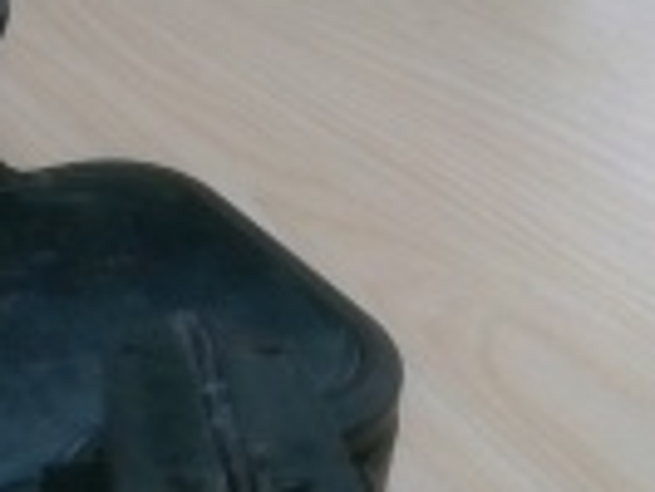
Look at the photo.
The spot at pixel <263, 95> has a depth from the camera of 412 mm.
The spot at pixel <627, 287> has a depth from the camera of 321 mm.
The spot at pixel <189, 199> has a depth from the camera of 154 mm.
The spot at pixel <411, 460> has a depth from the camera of 248 mm.
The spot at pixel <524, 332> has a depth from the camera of 297 mm.
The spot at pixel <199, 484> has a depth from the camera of 76 mm.
